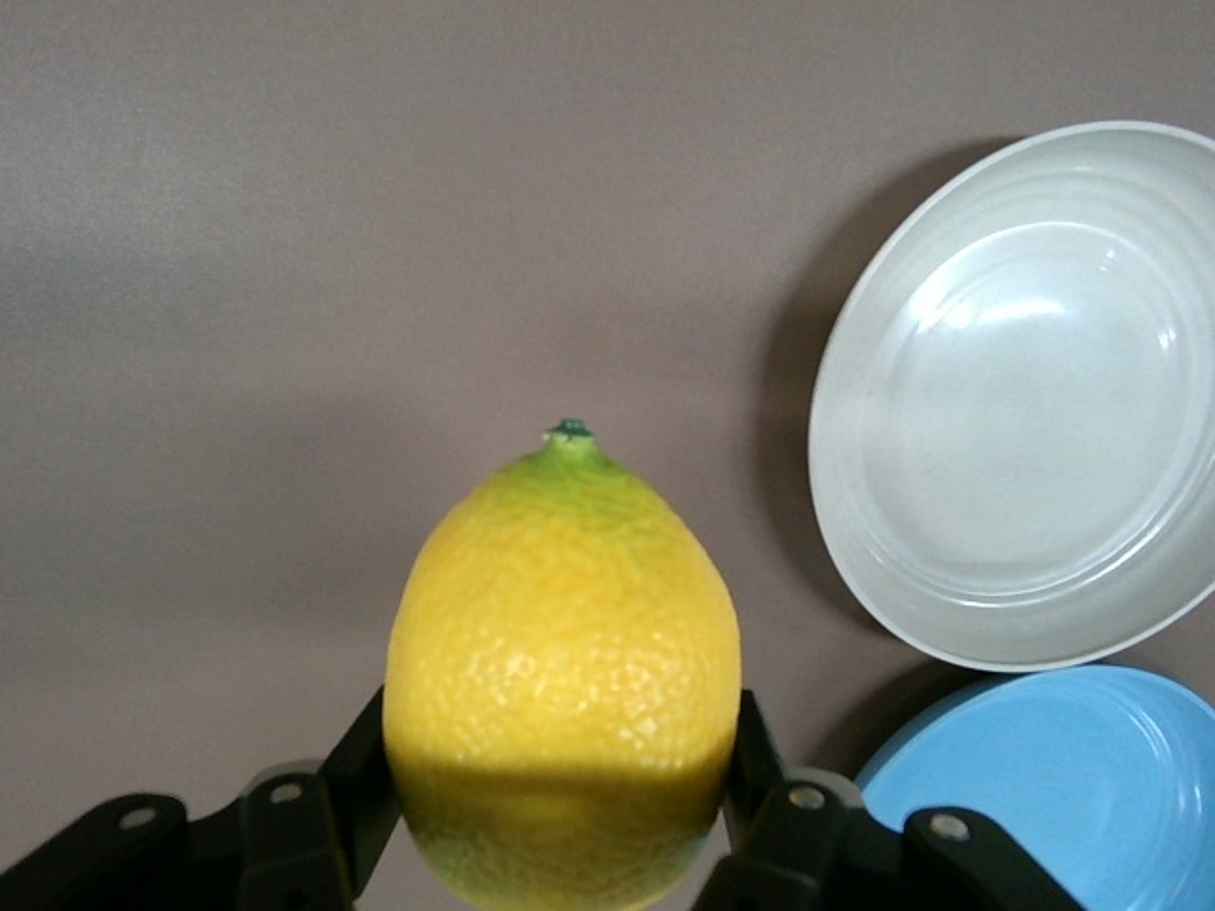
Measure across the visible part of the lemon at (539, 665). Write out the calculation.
True size ~ 5.9 cm
Edge pixels: (388, 665), (739, 665)
Size in pixels = 739 - 388 = 351 px
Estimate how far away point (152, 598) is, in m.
0.261
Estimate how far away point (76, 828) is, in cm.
10.2
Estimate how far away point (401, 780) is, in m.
0.121
